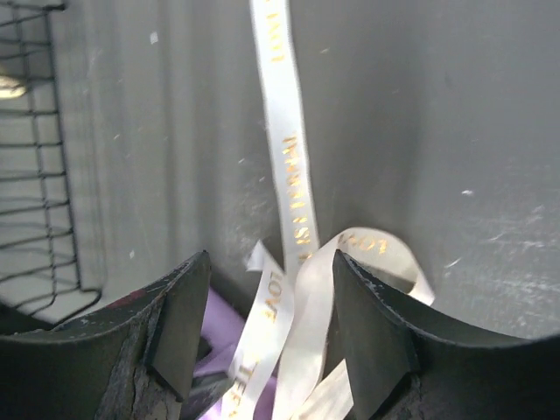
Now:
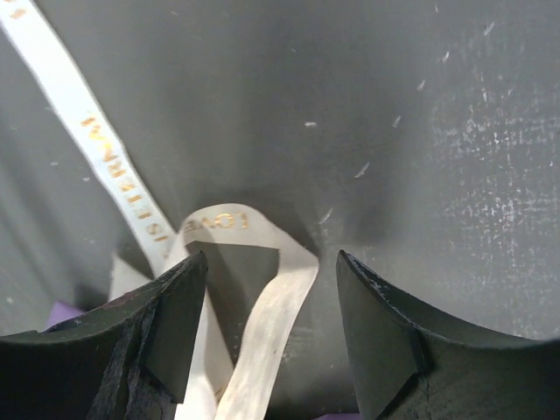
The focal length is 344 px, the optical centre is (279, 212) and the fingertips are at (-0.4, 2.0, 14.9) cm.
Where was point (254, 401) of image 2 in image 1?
[343, 395]
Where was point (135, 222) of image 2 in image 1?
[287, 222]
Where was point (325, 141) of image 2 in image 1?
[474, 207]
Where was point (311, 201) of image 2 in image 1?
[445, 248]
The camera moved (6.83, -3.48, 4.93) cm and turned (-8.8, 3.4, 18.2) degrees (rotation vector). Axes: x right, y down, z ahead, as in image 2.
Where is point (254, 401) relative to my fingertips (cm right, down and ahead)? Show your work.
Match in image 1: (343, 395)
Lens distortion: small
With the camera's turn undone = (343, 395) rotated by (8.8, -3.4, -18.2) degrees = (361, 308)
Disparity in x = 361 − 254 = 107 px
Pixels from centre = 361 − 279 = 82 px
Depth = (focal length × move right − pixels from centre × move ahead) ÷ disparity = (344 × 6.83 − 82 × 4.93) ÷ 107 = (2349.52 − 404.26) ÷ 107 = 1945.26 ÷ 107 = 18.2 cm
Right of the camera = (x − centre x) × depth ÷ focal length = (254 − 279) × 18.2 ÷ 344 = -1.3 cm
Down from the camera = (y − centre y) × depth ÷ focal length = (401 − 212) × 18.2 ÷ 344 = 10.0 cm
From the fingertips = (right, down, depth) − fingertips = (-1.3, 10.0, 18.2) − (-0.4, 2.0, 14.9) = (-0.9, 8.0, 3.3) cm
If I closed now, would that point be between the fingertips? no
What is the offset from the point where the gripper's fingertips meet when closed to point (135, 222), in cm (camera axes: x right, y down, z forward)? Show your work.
Match in image 1: (287, 222)
Lens distortion: small
With the camera's turn undone = (287, 222) rotated by (8.8, -3.4, -18.2) degrees = (261, 170)
Disparity in x = 261 − 135 = 126 px
Pixels from centre = 261 − 279 = -18 px
Depth = (focal length × move right − pixels from centre × move ahead) ÷ disparity = (344 × 6.83 − (-18) × 4.93) ÷ 126 = (2349.52 − (-88.74)) ÷ 126 = 2438.26 ÷ 126 = 19.4 cm
Right of the camera = (x − centre x) × depth ÷ focal length = (135 − 279) × 19.4 ÷ 344 = -8.1 cm
Down from the camera = (y − centre y) × depth ÷ focal length = (222 − 212) × 19.4 ÷ 344 = 0.6 cm
From the fingertips = (right, down, depth) − fingertips = (-8.1, 0.6, 19.4) − (-0.4, 2.0, 14.9) = (-7.7, -1.4, 4.5) cm
If I closed now, would that point be between the fingertips? no
